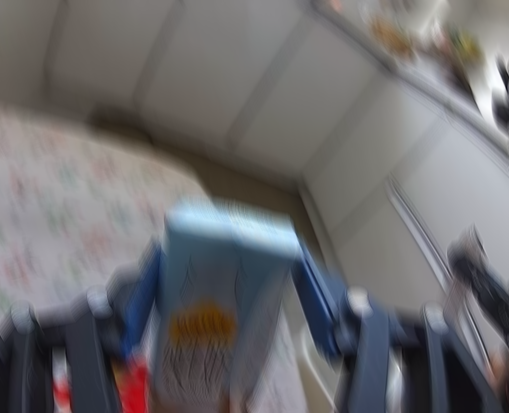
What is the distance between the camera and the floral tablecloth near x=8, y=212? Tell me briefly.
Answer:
About 9.6 inches from the camera.
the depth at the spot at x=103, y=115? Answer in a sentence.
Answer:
It's 35.3 inches away.
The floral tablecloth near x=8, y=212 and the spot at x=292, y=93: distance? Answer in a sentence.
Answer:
I'd say 37.4 inches.
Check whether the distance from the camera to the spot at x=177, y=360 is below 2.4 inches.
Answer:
Nope.
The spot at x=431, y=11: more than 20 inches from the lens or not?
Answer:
Yep.
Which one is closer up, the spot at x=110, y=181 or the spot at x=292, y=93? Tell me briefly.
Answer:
Looks like the spot at x=110, y=181.
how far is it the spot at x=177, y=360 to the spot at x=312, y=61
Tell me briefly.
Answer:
About 39.6 inches.
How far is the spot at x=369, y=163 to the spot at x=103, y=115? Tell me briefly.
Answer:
About 39.9 inches apart.
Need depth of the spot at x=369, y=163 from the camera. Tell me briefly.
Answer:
Depth: 36.5 inches.
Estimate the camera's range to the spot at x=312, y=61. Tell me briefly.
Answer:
Maybe 34.4 inches.
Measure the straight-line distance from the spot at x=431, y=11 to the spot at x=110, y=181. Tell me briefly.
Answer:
Roughly 67.3 inches in a straight line.
